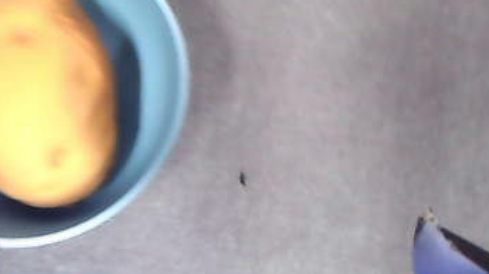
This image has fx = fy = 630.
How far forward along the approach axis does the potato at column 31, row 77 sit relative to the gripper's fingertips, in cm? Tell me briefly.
11.1 centimeters.

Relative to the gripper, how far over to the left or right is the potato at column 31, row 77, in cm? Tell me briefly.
For the potato at column 31, row 77: 6.5 centimeters left.

